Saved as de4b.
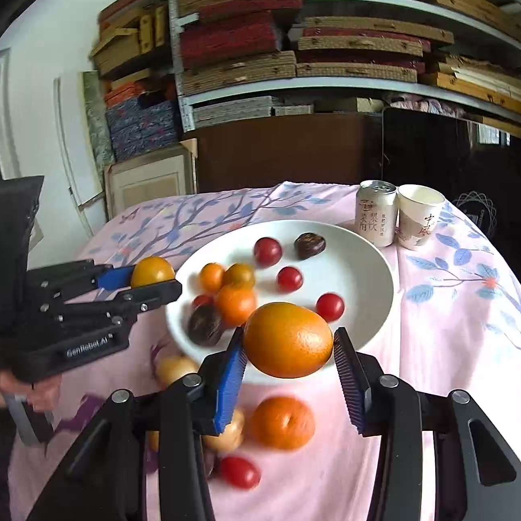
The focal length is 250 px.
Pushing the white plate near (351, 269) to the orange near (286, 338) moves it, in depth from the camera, closer
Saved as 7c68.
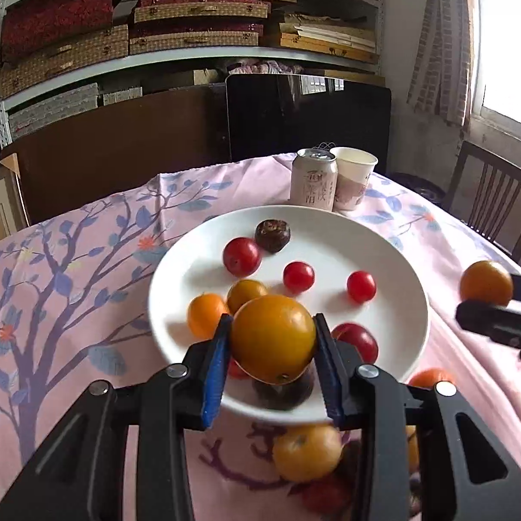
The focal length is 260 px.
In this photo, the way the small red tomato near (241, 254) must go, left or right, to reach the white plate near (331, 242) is right.
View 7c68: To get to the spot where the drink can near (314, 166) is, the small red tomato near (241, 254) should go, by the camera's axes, 85 millimeters to the right, 113 millimeters up and 75 millimeters forward.
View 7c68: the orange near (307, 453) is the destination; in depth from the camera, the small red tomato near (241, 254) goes closer
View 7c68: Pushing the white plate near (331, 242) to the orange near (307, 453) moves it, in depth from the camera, closer
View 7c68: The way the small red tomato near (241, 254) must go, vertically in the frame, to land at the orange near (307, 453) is down.
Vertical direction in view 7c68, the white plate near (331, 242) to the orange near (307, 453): down.
